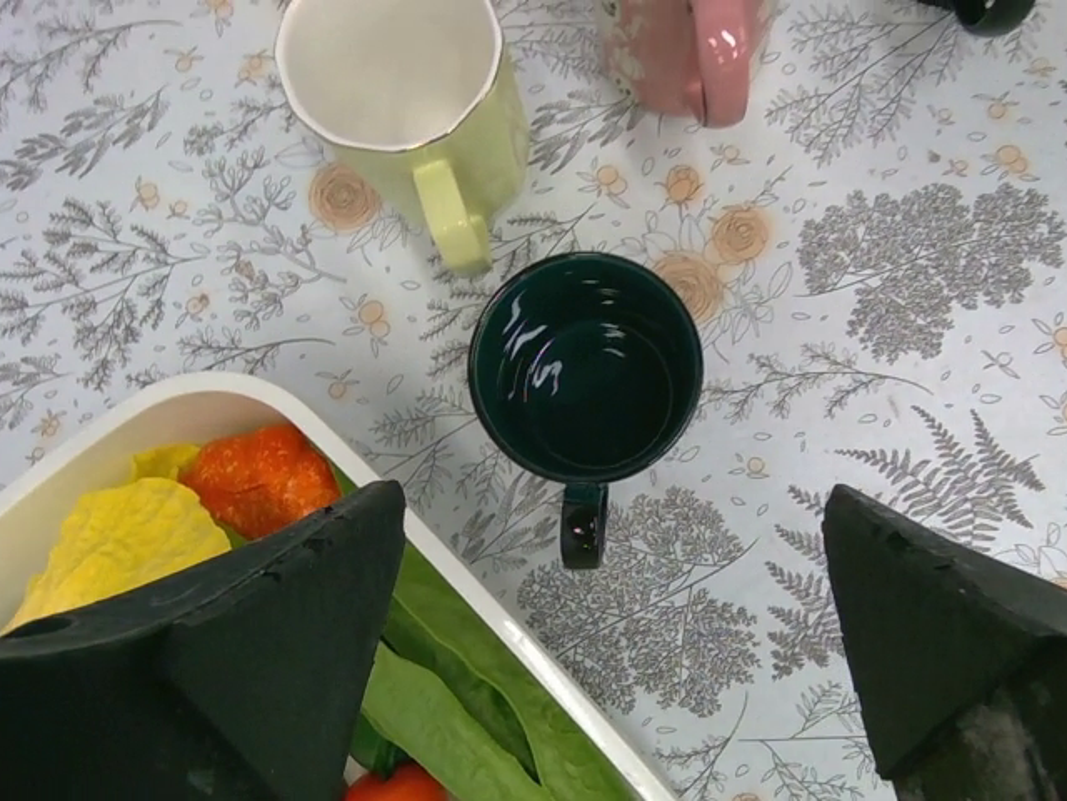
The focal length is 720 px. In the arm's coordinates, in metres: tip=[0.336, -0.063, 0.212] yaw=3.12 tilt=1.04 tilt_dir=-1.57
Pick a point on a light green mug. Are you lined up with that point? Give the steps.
Light green mug: pixel (395, 70)
Going straight down, the gripper lands at: (633, 514)
Error right in the picture ≈ -0.091 m
Error up in the picture ≈ 0.172 m
Picture right, in the arm's axes = (cos(yaw), sin(yaw)) = (cos(3.12), sin(3.12)) = (-1.000, 0.022)
Picture up, in the arm's axes = (-sin(yaw), cos(yaw)) = (-0.022, -1.000)
Move = error right × picture right + error up × picture up = -0.091 × (-1.000, 0.022) + 0.172 × (-0.022, -1.000) = (0.087, -0.174) m
New position = tip + move = (0.336, -0.063) + (0.087, -0.174) = (0.423, -0.237) m
Length of the move = √(0.087² + (-0.174)²) = 0.195 m
Lined up (within 0.02 m)? 0.195 ≥ 0.02, so no
